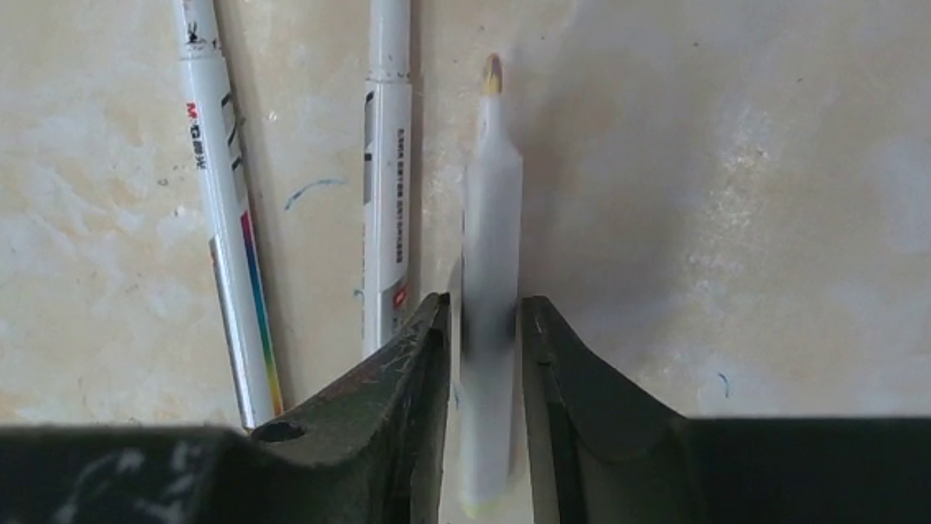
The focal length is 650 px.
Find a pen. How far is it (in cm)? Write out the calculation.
Pixel: (204, 71)
Opposite edges: (194, 158), (241, 150)
Span in the image = √((241 − 194)² + (158 − 150)²) = 48 px
Actual span ≈ 1.0 cm
Depth = focal length × actual span ÷ span in the image = 650 × 1.0 ÷ 48 = 13.5 cm
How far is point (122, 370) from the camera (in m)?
0.180
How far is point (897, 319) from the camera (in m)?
0.140
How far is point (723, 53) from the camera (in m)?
0.130
